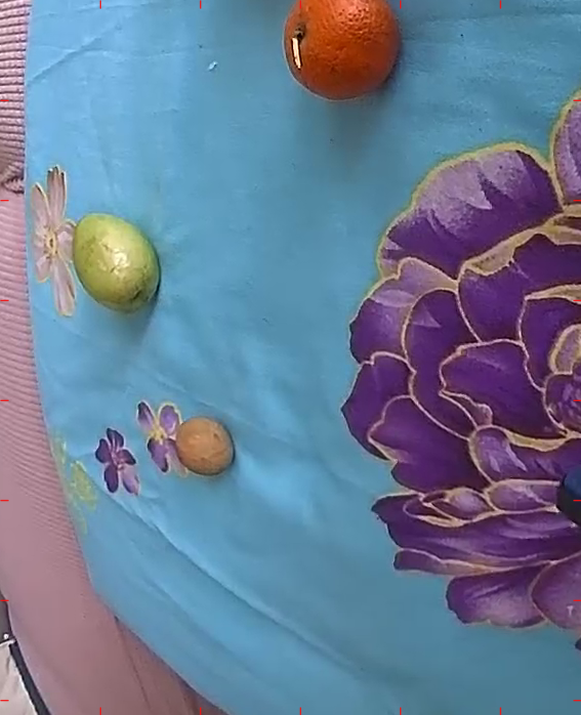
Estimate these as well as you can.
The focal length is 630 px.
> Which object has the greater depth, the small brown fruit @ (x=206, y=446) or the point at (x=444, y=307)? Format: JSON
{"answer": "small brown fruit @ (x=206, y=446)"}
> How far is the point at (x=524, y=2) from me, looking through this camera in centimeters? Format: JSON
{"answer_cm": 13.3}
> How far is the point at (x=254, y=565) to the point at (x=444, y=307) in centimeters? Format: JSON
{"answer_cm": 17.1}
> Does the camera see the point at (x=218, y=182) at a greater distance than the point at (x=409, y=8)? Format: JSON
{"answer": true}
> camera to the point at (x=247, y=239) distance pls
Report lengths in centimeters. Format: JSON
{"answer_cm": 23.6}
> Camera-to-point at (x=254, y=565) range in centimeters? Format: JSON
{"answer_cm": 28.7}
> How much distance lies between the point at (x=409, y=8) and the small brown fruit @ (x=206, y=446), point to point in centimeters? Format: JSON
{"answer_cm": 19.1}
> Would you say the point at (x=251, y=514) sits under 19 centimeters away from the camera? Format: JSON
{"answer": false}
